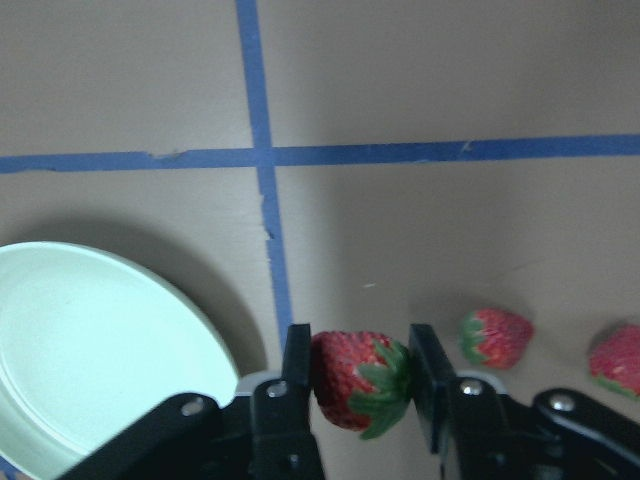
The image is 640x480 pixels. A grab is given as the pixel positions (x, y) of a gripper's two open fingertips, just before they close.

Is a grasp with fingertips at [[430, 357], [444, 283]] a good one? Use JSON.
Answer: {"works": false, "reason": "misses"}

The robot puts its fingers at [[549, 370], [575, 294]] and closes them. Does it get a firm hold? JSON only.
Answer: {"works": false, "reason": "misses"}

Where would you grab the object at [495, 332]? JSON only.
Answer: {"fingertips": [[450, 309], [540, 345]]}

